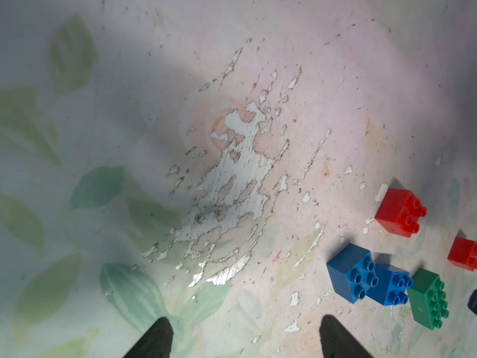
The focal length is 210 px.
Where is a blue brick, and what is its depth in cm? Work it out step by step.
Location: (350, 267)
Endpoints: (334, 290), (371, 257)
Apparent size = sqrt((371 - 334)**2 + (290 - 257)**2) = 50 px
Real size ~ 4.1 cm
Distance from the camera = focal length * real size / apparent size = 210 * 4.1 / 50 = 17.2 cm
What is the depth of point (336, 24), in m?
0.15
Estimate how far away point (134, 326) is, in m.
0.12
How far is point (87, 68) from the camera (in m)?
0.09
